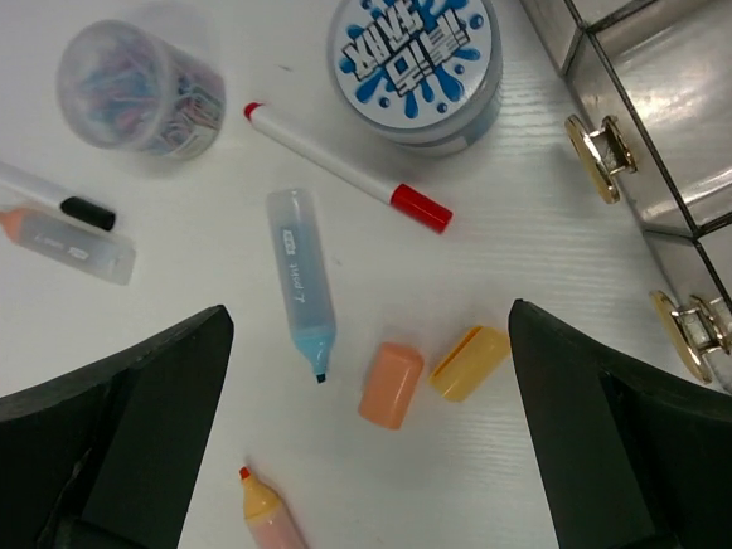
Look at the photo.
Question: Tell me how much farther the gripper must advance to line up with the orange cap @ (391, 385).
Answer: 2.6cm

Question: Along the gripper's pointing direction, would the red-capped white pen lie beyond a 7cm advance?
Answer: yes

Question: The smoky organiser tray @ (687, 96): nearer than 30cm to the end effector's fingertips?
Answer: yes

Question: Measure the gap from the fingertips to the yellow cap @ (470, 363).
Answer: 10.2cm

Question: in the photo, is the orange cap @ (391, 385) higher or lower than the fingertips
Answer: lower

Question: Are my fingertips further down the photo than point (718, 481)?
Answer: no

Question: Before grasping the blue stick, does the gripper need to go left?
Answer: yes

